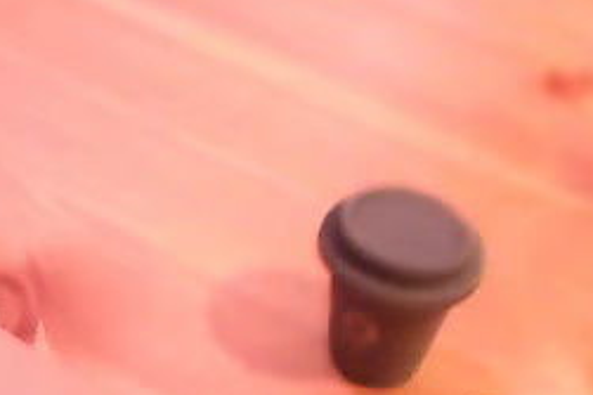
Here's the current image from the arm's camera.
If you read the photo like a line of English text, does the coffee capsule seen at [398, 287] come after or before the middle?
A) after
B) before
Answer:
A
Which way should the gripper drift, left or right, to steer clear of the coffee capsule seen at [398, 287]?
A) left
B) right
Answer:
A
